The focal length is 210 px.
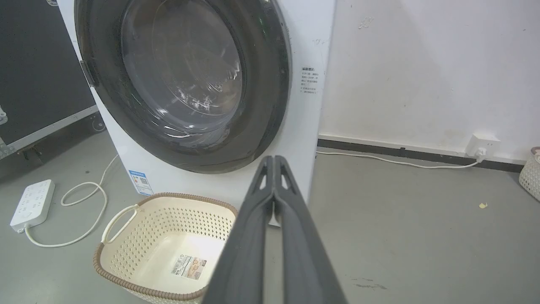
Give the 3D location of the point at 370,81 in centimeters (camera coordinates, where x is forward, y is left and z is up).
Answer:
(83.6, -41.6, 28.5)

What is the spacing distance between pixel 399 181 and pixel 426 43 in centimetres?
53.1

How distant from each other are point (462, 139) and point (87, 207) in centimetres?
153.7

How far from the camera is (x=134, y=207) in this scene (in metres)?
0.537

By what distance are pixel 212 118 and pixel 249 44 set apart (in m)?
0.237

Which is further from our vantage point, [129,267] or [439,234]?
[439,234]

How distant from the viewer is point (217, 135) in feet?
1.530

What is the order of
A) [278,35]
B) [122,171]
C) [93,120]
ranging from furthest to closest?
[93,120] → [122,171] → [278,35]

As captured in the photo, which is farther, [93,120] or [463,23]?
[93,120]

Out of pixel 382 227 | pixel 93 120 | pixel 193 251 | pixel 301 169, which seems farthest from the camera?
pixel 93 120

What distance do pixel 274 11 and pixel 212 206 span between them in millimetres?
476

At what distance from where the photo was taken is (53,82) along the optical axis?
914 mm

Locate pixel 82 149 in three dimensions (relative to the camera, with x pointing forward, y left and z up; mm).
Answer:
(1080, 1007, 11)

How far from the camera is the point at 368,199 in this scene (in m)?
0.763

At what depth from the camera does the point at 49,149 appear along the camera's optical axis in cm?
105.9

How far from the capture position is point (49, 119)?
925 mm

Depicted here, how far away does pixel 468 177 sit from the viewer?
2.775 ft

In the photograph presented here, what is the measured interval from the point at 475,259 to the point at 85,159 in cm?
160.0

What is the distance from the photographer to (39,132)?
34.95 inches

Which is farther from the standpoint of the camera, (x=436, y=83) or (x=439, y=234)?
(x=436, y=83)

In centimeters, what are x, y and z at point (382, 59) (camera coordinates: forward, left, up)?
(78.5, -44.1, 35.4)

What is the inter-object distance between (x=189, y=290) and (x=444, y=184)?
3.232 feet

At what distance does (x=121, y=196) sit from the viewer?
78.1 cm
